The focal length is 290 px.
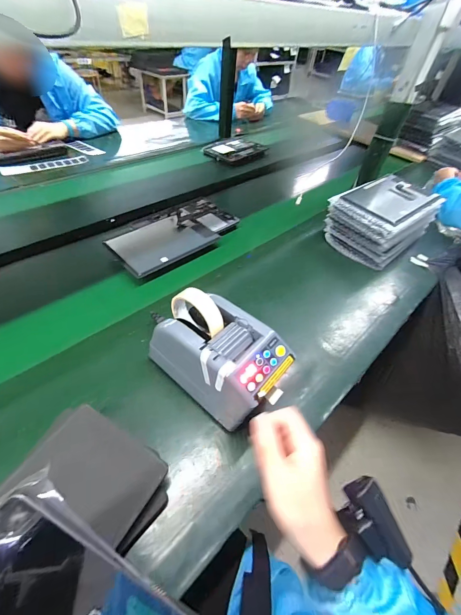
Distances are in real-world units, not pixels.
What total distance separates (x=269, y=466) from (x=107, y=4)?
48.3 cm

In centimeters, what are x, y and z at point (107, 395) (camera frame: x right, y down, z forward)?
(-20.2, 14.5, 47.7)

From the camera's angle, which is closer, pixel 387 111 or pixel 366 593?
pixel 366 593

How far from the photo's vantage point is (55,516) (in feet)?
0.663

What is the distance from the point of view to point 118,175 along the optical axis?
3.771ft

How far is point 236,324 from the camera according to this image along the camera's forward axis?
0.437 m

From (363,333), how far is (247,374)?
36.2cm

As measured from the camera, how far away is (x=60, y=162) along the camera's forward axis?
1018mm

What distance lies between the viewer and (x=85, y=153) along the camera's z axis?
1078 mm

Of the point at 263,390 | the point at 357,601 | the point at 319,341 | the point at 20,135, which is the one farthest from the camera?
the point at 20,135

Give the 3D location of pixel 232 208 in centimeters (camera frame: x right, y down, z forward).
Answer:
(1.3, -57.4, 168.2)

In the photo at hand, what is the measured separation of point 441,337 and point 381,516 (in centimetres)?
75.3

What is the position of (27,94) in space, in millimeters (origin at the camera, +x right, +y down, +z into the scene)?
(-777, -817, 1111)

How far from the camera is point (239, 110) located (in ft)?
5.067

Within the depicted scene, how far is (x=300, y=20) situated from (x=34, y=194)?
951mm

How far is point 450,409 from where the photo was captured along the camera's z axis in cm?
100.2

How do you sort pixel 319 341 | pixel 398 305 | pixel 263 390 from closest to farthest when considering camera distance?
pixel 263 390
pixel 319 341
pixel 398 305

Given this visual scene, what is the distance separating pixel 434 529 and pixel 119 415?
47.48 inches

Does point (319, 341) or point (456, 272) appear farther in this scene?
point (456, 272)

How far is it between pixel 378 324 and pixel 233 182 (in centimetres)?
71.7

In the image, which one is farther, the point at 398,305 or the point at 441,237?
the point at 441,237

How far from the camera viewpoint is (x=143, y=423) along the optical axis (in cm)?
45.0

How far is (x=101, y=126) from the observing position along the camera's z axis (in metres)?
1.221
